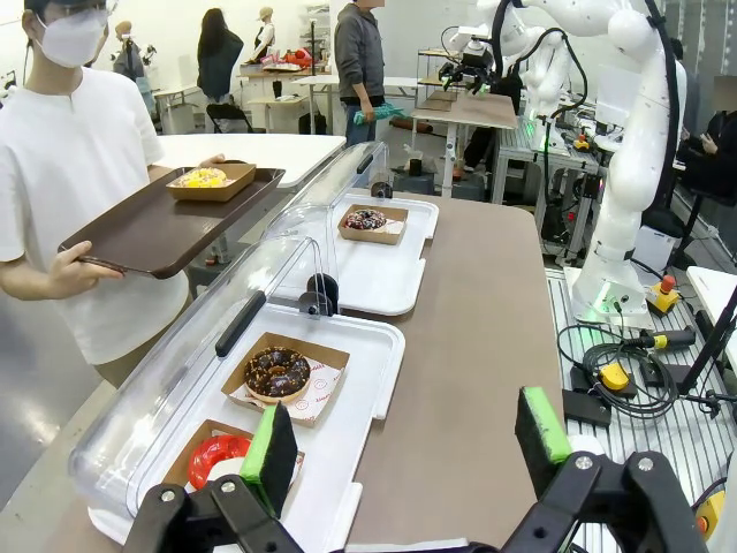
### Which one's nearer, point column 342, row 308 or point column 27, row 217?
point column 27, row 217

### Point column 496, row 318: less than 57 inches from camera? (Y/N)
Y

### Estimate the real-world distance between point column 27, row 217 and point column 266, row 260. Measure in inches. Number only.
15.7

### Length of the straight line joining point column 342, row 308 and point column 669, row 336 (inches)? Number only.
30.7

